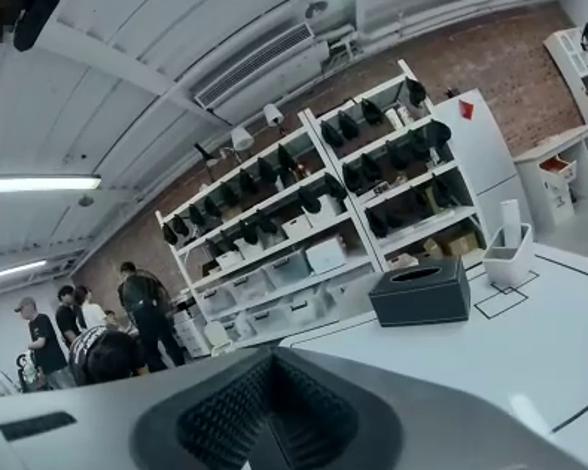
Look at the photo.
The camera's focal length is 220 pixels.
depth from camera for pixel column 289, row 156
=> 2.00 m
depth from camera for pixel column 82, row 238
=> 3.68 m
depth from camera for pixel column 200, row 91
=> 1.99 m
